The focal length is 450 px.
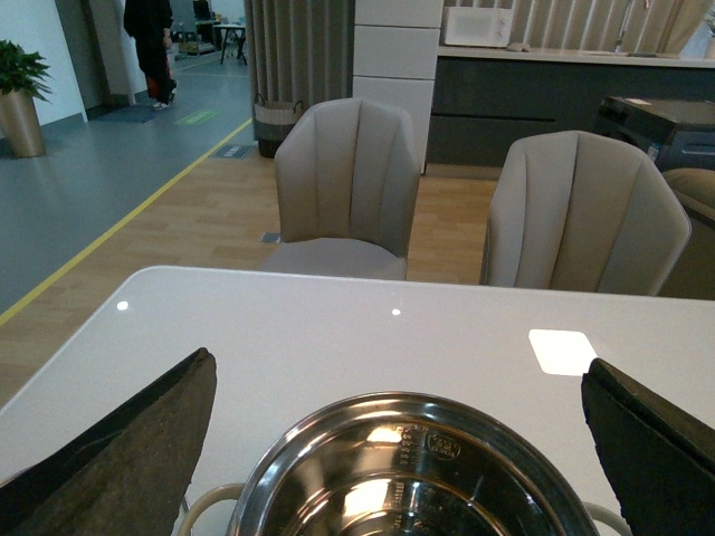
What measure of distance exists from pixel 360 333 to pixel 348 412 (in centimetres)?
31.8

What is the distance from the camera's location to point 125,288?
30.80 inches

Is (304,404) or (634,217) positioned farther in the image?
(634,217)

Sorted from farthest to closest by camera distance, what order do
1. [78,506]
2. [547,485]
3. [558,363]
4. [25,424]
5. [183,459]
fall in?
[558,363] > [25,424] > [547,485] > [183,459] > [78,506]

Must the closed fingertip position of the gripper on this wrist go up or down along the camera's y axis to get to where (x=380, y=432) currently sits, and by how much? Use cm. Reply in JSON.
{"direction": "down", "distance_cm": 11.0}

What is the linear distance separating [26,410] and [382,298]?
514mm

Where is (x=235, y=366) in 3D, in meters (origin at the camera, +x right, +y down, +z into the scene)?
(-0.166, 0.127, 0.613)

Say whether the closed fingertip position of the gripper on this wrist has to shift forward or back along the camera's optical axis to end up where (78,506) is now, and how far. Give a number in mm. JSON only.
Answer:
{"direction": "back", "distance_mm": 43}

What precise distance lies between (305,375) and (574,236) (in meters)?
0.92

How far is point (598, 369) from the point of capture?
9.5cm

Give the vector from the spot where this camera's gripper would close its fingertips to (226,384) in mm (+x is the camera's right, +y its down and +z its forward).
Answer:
(-179, 123, 481)

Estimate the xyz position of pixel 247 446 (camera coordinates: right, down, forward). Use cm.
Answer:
(-12.1, 19.2, 49.6)

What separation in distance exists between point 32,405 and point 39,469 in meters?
0.61

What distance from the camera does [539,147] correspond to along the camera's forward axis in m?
1.14

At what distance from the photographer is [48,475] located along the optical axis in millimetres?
62

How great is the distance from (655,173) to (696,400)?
2.406 ft

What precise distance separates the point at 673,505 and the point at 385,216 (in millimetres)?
1446

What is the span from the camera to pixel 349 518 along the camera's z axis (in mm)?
366

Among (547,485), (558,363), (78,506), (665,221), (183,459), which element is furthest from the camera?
(665,221)

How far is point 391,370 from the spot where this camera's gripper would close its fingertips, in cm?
52.0

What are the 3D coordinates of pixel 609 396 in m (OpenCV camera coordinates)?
(0.051, 0.025, 0.089)

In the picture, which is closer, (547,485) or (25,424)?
(547,485)

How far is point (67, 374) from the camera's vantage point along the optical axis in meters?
0.59

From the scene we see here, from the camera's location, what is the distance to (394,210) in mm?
1457

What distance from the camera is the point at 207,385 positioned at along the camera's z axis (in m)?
0.10

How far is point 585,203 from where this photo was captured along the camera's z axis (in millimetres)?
1161
